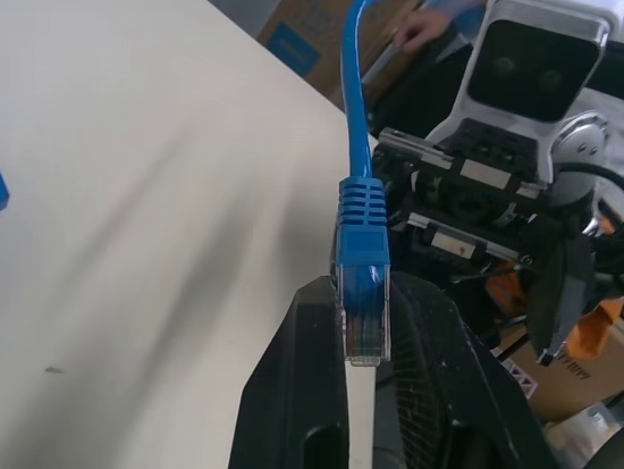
the spot at pixel (374, 203) depth value:
10.3 cm
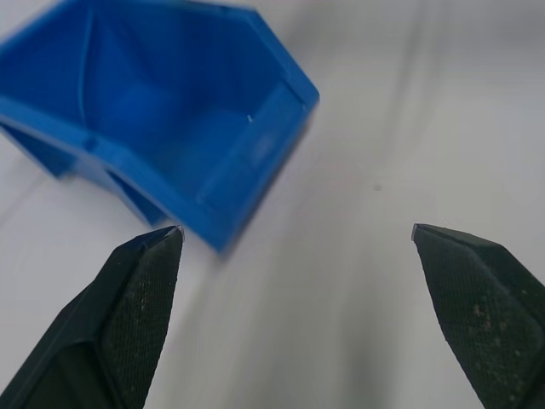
the spot at pixel (410, 96) depth value:
27.4 cm
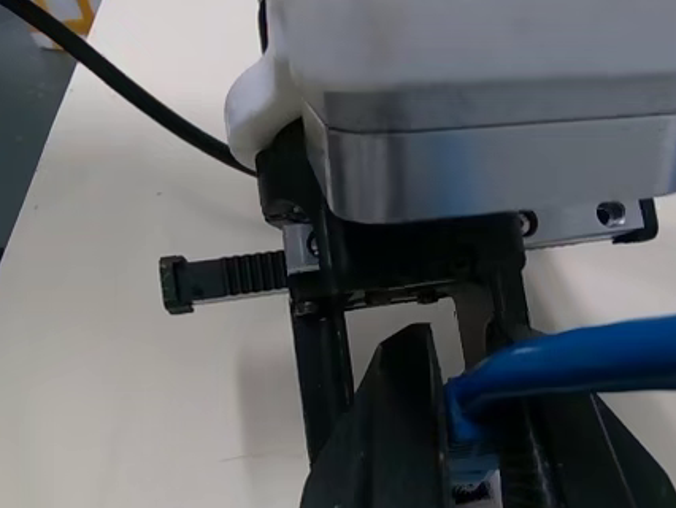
the spot at pixel (395, 157) depth value:
7.0 cm
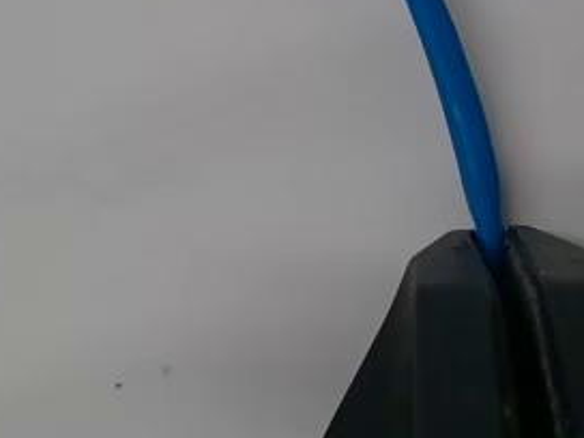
the spot at pixel (280, 273) depth value:
10.5 cm
